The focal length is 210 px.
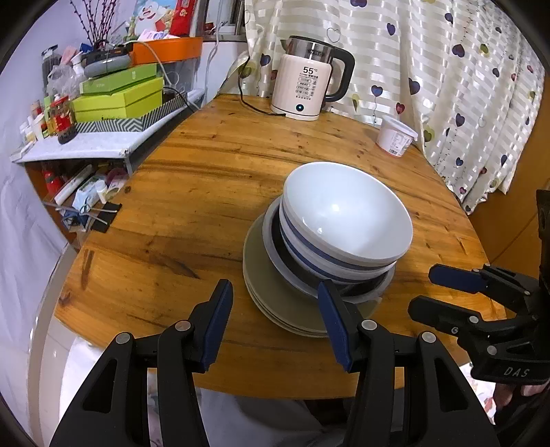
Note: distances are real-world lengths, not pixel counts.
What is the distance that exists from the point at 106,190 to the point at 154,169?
449 millimetres

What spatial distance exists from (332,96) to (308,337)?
2.000 feet

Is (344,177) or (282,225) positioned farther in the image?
(344,177)

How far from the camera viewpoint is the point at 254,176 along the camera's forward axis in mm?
315

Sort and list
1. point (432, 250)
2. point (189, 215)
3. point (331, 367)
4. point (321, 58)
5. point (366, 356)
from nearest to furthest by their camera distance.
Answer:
point (366, 356)
point (331, 367)
point (189, 215)
point (432, 250)
point (321, 58)

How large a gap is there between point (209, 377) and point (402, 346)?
0.501 ft

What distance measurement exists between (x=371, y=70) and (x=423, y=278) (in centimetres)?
70.8

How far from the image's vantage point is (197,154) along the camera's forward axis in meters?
0.334

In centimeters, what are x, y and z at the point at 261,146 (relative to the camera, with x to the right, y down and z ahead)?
(-2.3, -16.1, 38.1)

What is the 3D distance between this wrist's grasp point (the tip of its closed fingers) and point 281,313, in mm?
43

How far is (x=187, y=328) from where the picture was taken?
73 mm

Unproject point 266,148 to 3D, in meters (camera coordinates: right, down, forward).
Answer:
(-0.013, -0.154, 0.376)

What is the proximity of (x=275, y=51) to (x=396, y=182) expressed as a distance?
53.8 centimetres

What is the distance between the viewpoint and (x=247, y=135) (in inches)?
15.85

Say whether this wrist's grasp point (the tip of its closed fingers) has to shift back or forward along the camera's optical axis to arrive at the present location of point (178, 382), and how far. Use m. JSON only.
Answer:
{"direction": "back", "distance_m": 0.084}

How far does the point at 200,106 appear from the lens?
64.7 centimetres

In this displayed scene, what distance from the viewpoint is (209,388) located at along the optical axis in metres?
0.136

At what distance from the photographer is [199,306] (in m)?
0.090

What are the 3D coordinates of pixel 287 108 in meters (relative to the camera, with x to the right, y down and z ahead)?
(0.038, -0.328, 0.498)

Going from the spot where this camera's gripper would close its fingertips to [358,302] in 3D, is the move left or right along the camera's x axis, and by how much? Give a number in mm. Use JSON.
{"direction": "right", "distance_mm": 64}

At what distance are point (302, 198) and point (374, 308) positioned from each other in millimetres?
122

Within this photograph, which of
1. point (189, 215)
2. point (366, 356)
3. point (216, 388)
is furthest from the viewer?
point (189, 215)

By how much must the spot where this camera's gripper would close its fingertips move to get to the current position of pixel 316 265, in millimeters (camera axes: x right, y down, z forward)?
(29, -11, 7)

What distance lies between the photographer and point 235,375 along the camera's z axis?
0.148 metres

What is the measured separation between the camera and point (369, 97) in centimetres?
60.7

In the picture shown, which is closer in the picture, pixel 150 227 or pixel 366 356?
pixel 366 356

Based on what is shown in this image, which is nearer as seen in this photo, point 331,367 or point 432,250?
point 331,367
